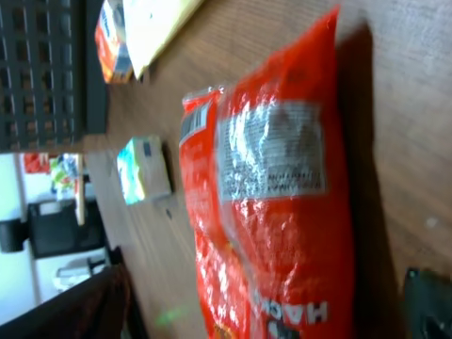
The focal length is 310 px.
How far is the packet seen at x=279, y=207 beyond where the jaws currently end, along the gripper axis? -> Still 0.013 m.
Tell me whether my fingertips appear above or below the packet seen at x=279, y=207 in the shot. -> The fingertips appear below the packet seen at x=279, y=207 in the shot.
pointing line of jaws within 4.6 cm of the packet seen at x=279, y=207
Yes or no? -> Yes
